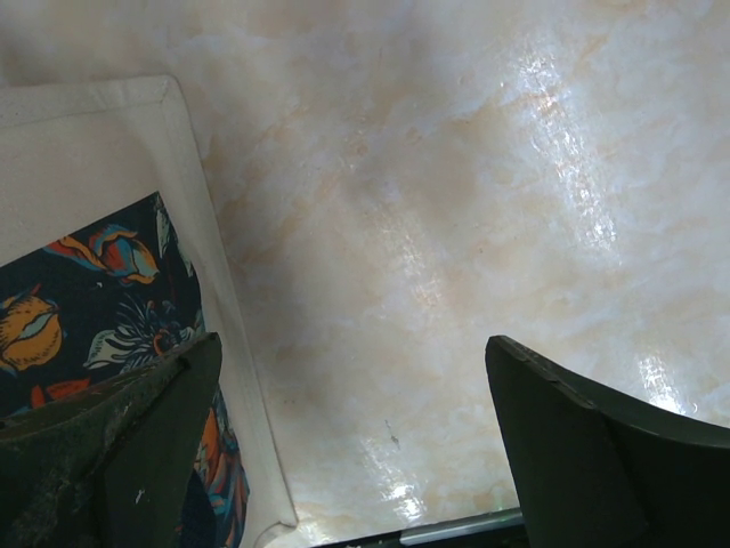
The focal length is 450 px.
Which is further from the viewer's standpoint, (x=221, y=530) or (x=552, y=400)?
(x=221, y=530)

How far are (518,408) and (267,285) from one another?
192mm

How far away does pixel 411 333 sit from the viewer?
27.6cm

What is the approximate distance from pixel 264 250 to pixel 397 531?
246 mm

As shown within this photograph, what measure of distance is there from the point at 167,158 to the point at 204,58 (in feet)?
0.19

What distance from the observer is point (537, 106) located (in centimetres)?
21.2

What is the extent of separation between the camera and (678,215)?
220mm

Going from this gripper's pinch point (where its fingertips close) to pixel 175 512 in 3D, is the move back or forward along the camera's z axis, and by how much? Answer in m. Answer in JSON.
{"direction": "back", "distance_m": 0.036}

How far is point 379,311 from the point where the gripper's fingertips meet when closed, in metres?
0.12

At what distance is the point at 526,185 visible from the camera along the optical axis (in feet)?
0.75

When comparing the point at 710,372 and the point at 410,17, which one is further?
the point at 710,372

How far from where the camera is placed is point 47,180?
7.07 inches

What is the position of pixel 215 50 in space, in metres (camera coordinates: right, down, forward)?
(-0.078, -0.117, 0.229)

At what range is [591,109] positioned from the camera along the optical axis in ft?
0.68

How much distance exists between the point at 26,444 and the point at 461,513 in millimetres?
329

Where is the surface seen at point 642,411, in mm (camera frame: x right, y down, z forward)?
(53, 26, 85)

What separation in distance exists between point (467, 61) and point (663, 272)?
148 millimetres

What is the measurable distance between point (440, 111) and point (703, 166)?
0.13 meters

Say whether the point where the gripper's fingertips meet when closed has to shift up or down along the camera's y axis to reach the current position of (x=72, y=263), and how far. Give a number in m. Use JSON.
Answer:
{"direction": "up", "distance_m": 0.026}

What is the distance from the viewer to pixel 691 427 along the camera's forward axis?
75mm

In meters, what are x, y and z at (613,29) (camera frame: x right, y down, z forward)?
(0.109, -0.109, 0.194)

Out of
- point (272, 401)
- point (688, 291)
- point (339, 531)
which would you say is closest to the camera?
point (688, 291)

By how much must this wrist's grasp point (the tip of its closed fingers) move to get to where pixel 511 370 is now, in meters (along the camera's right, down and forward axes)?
(0.045, 0.006, -0.023)

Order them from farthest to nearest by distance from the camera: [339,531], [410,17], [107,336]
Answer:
[339,531] → [410,17] → [107,336]

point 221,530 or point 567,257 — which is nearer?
point 567,257

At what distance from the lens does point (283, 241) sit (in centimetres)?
26.6

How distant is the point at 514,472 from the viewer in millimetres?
124
